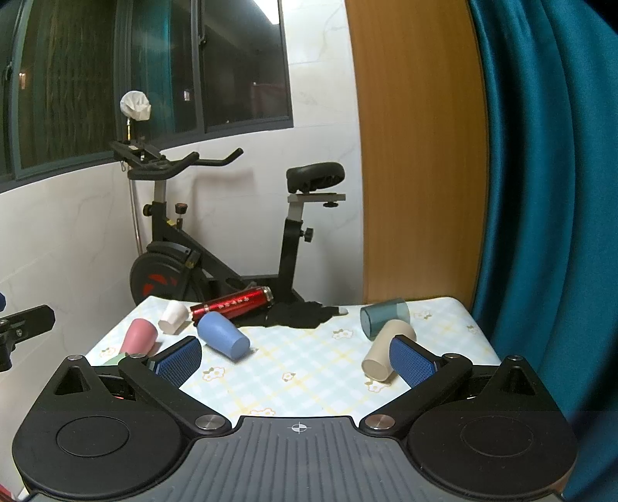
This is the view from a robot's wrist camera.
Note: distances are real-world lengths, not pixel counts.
Between point column 328, row 143 and point column 352, row 374, what's the distance?
Answer:
Approx. 95 cm
How far off is point column 440, row 216 from whoever took this picture?
Answer:
Approx. 60 cm
depth check: point column 495, row 209 vs point column 352, row 374, which is farther
Answer:
Point column 495, row 209
